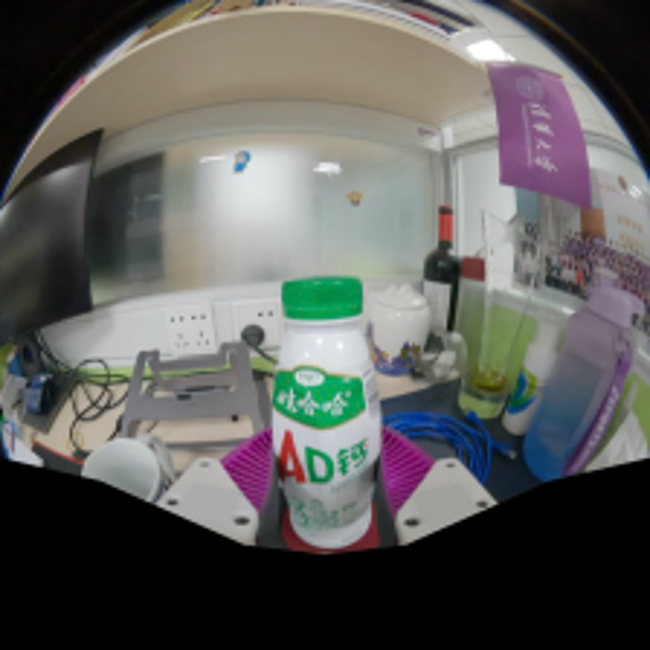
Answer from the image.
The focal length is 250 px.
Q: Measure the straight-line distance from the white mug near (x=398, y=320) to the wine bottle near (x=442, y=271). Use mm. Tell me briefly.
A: The distance from the white mug near (x=398, y=320) to the wine bottle near (x=442, y=271) is 130 mm.
